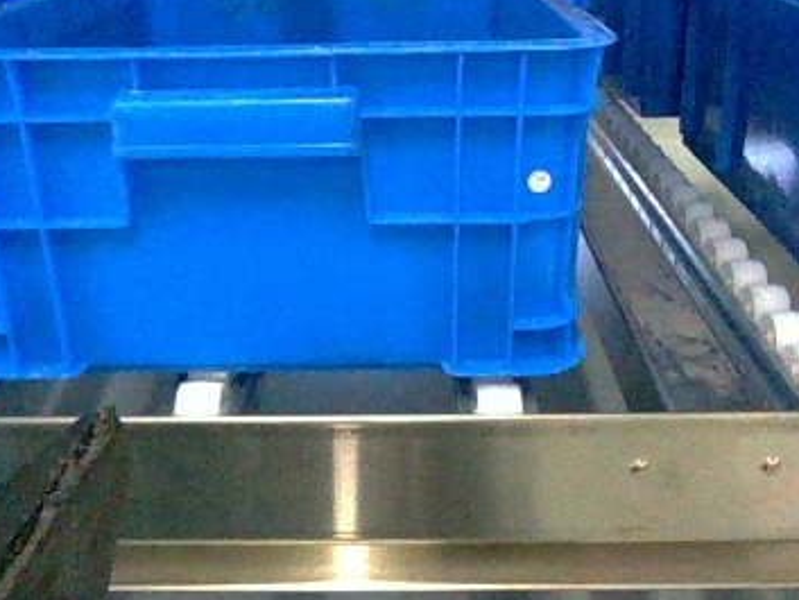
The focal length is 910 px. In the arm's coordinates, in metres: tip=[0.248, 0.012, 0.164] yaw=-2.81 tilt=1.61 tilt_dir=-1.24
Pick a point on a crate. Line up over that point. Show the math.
Crate: pixel (245, 164)
Where the gripper would land: below the picture
Offset right in the picture ~ -0.073 m
Offset up in the picture ~ 0.289 m
Picture right, in the arm's axes = (cos(yaw), sin(yaw)) = (cos(-2.81), sin(-2.81)) = (-0.946, -0.326)
Picture up, in the arm's axes = (-sin(yaw), cos(yaw)) = (0.326, -0.946)
Move = offset right * picture right + offset up * picture up = -0.073 * (-0.946, -0.326) + 0.289 * (0.326, -0.946) = (0.163, -0.250) m
New position = tip + move = (0.248, 0.012) + (0.163, -0.250) = (0.411, -0.238) m
Distance to move = sqrt(0.163**2 + (-0.250)**2) = 0.298 m
Lined up to begin with (within 0.02 m)? 0.298 >= 0.02, so no
